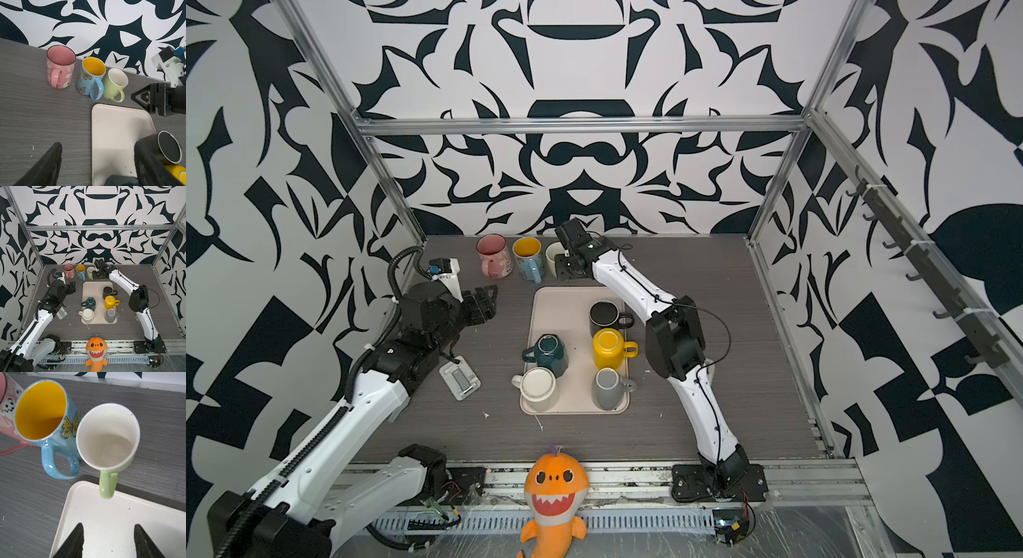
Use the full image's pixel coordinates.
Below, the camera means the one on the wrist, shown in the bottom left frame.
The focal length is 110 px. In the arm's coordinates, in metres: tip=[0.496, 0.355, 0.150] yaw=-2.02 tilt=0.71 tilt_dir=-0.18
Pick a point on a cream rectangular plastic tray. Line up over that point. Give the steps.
Cream rectangular plastic tray: at (127, 520)
Going straight down, the gripper lands at: (121, 508)
Error right in the picture ≈ 0.011 m
Error up in the picture ≈ -0.021 m
Picture right, in the arm's axes = (cos(yaw), sin(yaw)) = (cos(-2.02), sin(-2.02)) = (-0.434, -0.901)
Picture up, in the arm's axes = (-sin(yaw), cos(yaw)) = (0.901, -0.434)
Move = error right · picture right + error up · picture up = 0.011 · (-0.434, -0.901) + (-0.021) · (0.901, -0.434) = (-0.024, -0.001) m
New position = tip + move = (0.496, 0.355) + (-0.024, -0.001) = (0.472, 0.354) m
Distance to move = √((-0.024)² + (-0.001)²) = 0.024 m
Lined up before the move (within 0.02 m)? 0.024 ≥ 0.02, so no
